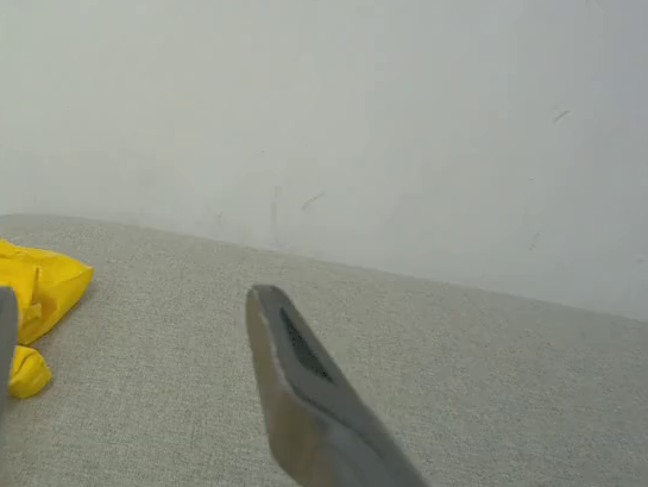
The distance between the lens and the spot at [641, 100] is 61.7 cm.
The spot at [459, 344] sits 43.1 cm from the camera.
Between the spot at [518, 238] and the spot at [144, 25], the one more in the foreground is the spot at [144, 25].
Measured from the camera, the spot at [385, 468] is 7.3 cm away.
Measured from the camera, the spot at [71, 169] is 61.7 cm away.
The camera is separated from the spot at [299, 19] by 55.8 cm.
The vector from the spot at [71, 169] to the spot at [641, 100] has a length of 56.0 cm.
